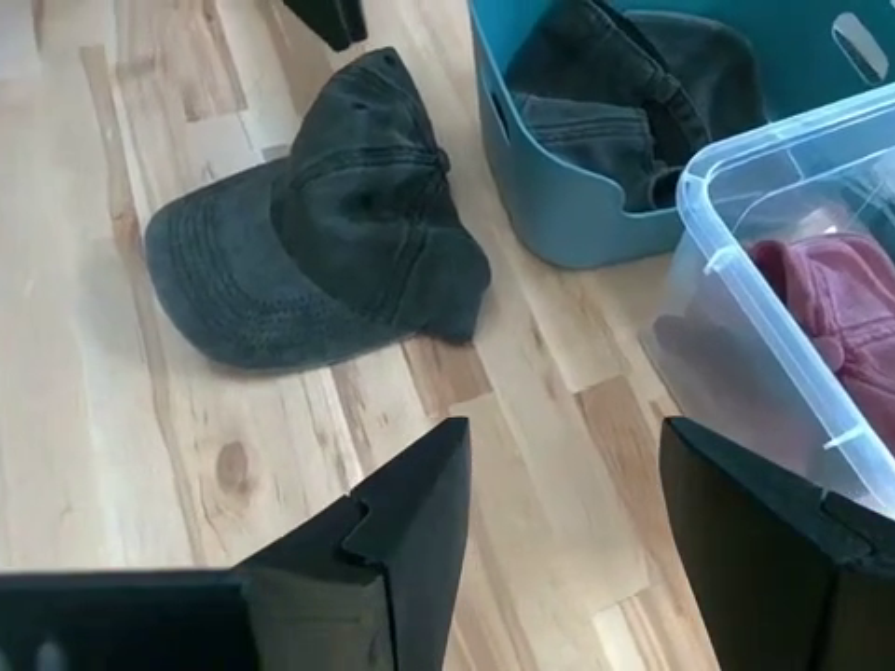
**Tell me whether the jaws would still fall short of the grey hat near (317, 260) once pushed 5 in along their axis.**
yes

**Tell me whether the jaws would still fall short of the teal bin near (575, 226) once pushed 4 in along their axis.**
yes

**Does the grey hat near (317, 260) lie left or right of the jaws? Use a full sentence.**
From the hand's current position, the grey hat near (317, 260) is to the left.

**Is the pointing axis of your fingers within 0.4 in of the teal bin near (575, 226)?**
no

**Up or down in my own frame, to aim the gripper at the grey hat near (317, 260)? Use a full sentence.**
In the tool frame, pointing straight at the grey hat near (317, 260) requires the gripper to move down.

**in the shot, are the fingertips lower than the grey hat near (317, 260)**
Yes.

